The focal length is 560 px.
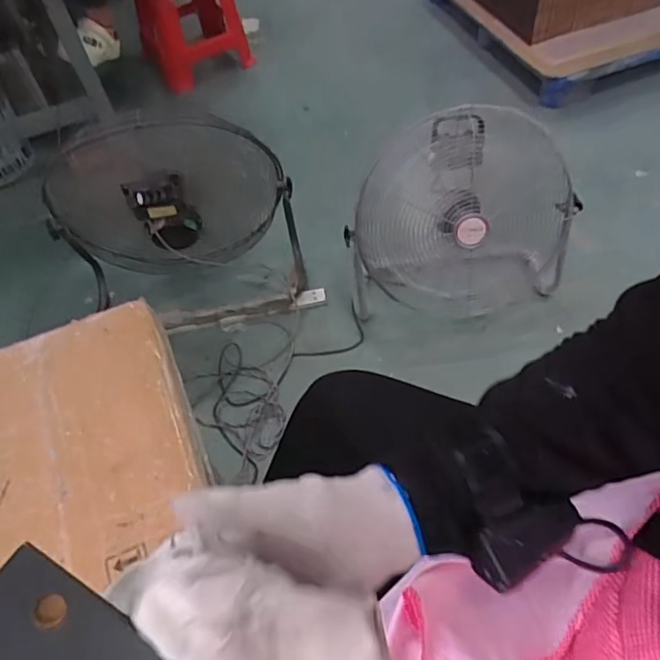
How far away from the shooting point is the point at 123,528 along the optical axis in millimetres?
459

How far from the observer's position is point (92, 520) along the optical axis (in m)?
0.465

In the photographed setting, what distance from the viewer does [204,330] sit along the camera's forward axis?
149.5 centimetres

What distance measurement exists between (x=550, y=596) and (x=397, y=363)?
1.025 m

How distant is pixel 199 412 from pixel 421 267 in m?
0.667

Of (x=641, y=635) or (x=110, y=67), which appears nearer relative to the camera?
(x=641, y=635)

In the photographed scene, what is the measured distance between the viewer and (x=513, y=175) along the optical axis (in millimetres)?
1222

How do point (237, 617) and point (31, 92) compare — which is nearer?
point (237, 617)

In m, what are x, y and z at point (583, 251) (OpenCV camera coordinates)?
(0.699, -0.215, 1.537)

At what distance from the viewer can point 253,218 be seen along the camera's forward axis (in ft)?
4.977

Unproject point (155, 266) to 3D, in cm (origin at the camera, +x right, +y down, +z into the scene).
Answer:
(-47.2, -17.1, 151.2)

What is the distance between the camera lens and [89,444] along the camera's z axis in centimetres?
50.2

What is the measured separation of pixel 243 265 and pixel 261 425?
46.9 centimetres

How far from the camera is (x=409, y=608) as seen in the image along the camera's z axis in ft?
1.443

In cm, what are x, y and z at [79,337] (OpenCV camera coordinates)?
(-25.2, 0.8, 56.3)

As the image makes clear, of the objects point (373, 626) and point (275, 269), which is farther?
point (275, 269)

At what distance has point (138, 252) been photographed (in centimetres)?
145.2

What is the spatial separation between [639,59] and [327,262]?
116.9 centimetres

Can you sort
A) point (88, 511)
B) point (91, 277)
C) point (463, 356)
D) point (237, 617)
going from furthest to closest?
point (91, 277) → point (463, 356) → point (88, 511) → point (237, 617)

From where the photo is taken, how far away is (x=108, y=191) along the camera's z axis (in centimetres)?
125.6

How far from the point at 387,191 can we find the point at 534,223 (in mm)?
341

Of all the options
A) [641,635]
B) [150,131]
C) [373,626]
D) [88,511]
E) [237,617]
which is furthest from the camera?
[150,131]

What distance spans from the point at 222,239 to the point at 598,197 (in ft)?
3.519
